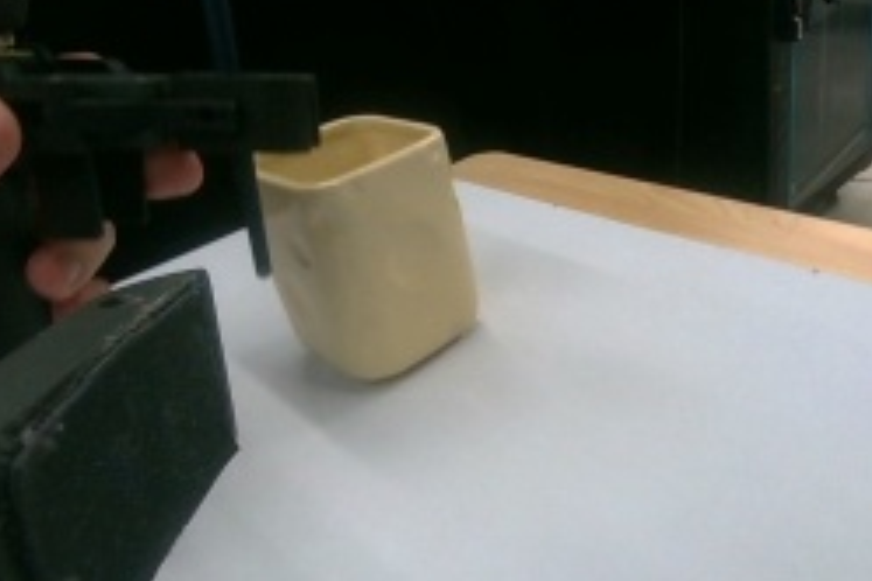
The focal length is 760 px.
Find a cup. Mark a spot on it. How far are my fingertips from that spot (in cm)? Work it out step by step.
Where the fingertips would meet: at (612, 359), depth ~ 11.2 cm
Cup: at (365, 229), depth ~ 34.2 cm
Ahead = object depth - fingertip depth = 34.2 - 11.2 = 23.0 cm
Right of the fingertips ~ -9.2 cm
Down from the fingertips ~ -4.5 cm
Total distance = sqrt(ahead**2 + right**2 + down**2) = sqrt(23.0**2 + (-9.2)**2 + (-4.5)**2) = 25.2 cm
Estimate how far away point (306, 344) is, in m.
0.409
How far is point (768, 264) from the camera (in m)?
0.439
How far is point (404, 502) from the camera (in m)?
0.313
